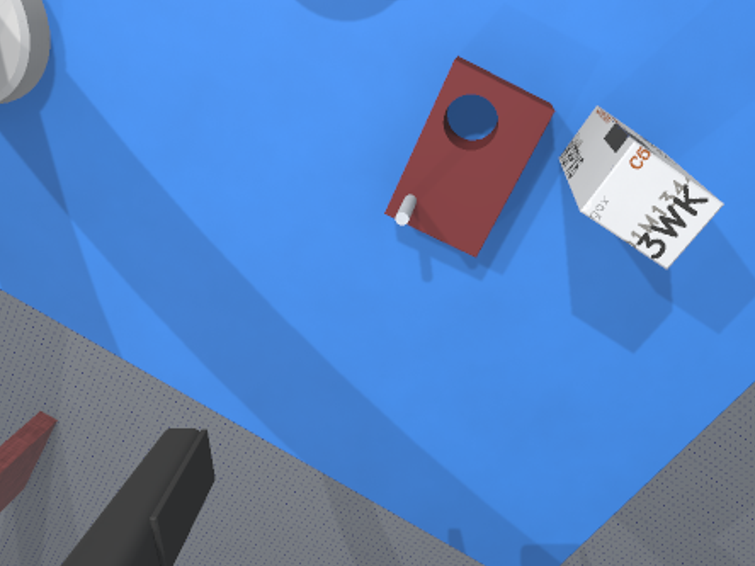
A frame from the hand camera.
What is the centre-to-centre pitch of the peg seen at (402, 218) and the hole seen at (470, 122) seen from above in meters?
0.05 m.
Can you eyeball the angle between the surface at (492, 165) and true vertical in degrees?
90 degrees.
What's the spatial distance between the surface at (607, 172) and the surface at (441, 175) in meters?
0.10 m.
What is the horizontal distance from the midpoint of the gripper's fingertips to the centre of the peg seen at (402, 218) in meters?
0.05 m.
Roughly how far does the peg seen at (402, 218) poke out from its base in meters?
0.03 m.
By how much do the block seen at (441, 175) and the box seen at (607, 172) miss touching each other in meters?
0.02 m.
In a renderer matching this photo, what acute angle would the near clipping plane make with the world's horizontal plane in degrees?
25 degrees.
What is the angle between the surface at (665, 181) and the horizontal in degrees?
0 degrees.
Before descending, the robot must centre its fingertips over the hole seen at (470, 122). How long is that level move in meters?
0.02 m.
